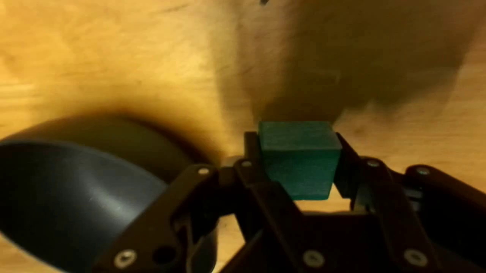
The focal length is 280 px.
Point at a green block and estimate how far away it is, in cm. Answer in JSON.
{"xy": [302, 163], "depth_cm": 14.4}
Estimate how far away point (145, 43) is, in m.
0.183
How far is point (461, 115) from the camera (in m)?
0.180
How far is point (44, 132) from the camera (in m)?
0.164
